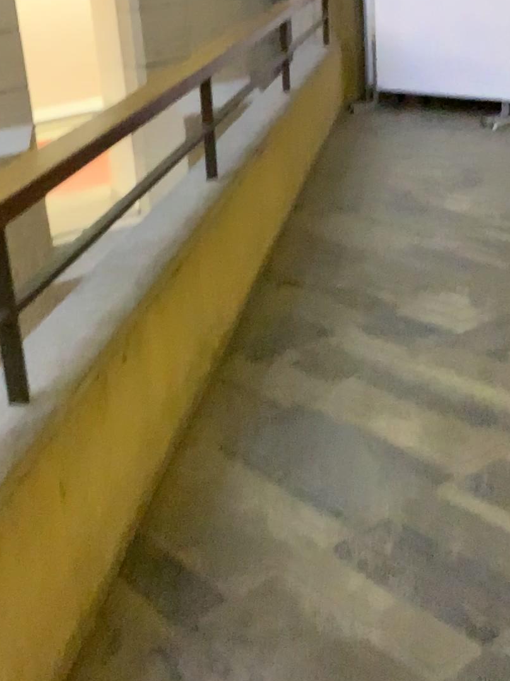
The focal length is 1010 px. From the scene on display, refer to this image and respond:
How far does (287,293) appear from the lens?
392 cm

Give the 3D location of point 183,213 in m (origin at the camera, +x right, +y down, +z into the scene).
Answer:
(-0.23, -0.42, 3.29)

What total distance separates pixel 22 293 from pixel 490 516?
120 cm

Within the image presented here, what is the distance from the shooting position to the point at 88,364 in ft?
7.22

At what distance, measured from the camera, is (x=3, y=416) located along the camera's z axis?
2.00 metres

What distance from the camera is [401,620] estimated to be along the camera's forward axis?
211 centimetres

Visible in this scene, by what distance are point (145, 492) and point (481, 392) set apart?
107 cm

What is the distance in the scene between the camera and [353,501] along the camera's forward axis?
8.31 ft

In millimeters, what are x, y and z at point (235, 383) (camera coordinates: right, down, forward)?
(-62, 135, 3205)

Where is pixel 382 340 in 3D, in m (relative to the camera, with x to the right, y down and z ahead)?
(0.43, 0.00, 3.44)

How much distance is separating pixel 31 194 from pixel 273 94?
285 centimetres

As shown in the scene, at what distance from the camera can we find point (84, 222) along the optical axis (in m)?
2.97

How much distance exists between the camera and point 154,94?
290cm

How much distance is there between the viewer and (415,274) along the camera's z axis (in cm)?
403

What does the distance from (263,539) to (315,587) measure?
0.22m

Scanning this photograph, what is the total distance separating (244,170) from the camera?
3918 mm
